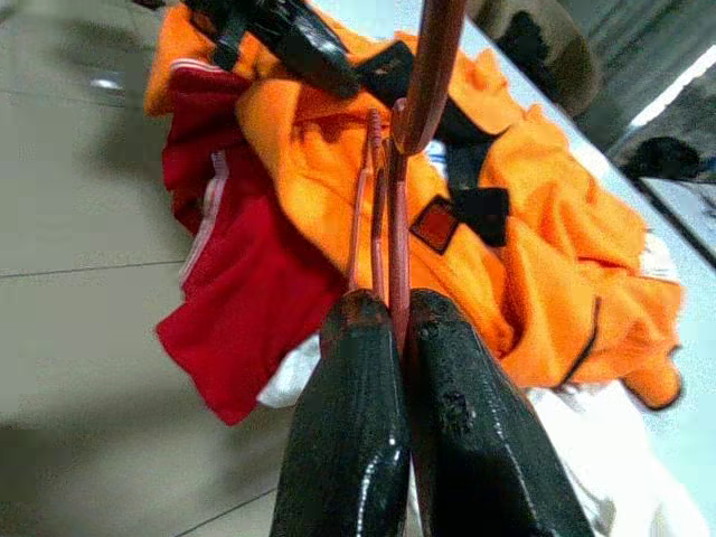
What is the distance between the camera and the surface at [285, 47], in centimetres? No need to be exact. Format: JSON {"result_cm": 25}
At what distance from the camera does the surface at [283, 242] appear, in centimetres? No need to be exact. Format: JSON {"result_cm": 28}
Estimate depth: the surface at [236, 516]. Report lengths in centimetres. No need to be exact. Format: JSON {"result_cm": 79}
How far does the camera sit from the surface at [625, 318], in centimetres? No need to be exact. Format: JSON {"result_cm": 28}
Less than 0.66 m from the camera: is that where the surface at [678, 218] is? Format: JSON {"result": false}
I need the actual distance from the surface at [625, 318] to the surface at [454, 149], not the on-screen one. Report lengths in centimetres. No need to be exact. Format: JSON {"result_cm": 16}
